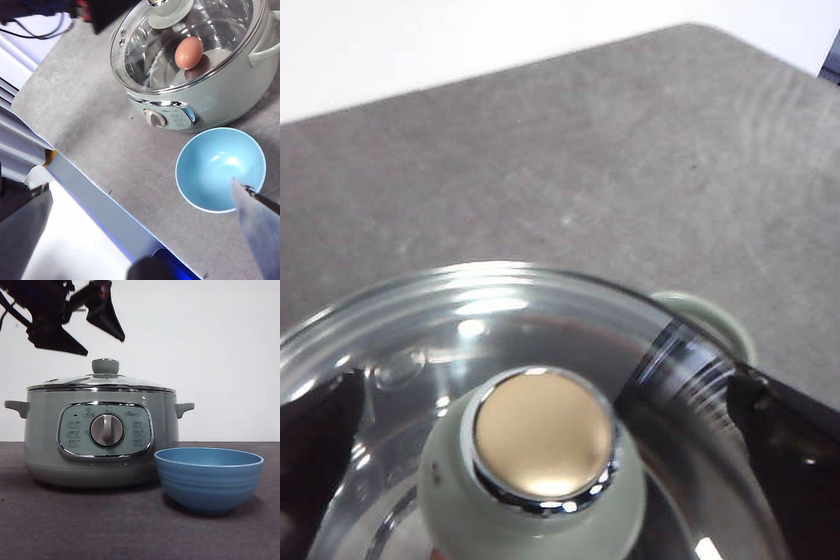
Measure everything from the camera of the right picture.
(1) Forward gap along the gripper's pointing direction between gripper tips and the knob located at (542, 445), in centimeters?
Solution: 0.9
